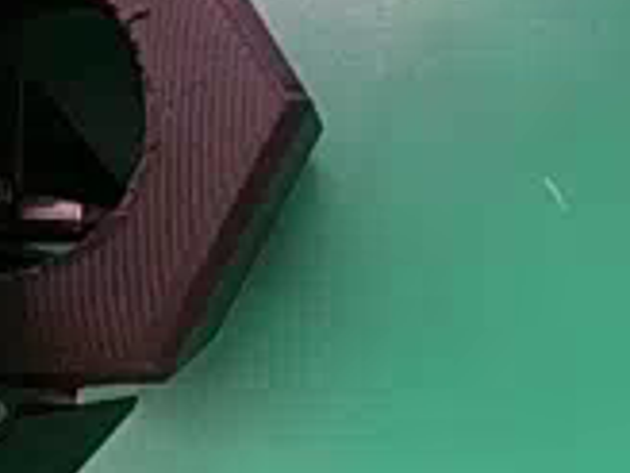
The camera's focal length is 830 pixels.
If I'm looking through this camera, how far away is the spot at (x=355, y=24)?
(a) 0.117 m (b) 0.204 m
(b)
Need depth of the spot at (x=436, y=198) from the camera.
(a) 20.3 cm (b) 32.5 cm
(a)
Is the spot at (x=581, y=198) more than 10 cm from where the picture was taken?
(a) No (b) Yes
(b)
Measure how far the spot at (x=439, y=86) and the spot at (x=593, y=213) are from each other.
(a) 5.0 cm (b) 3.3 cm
(a)
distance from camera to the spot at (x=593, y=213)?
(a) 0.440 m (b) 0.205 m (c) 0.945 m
(b)
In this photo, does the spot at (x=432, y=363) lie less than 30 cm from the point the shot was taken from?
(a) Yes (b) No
(a)
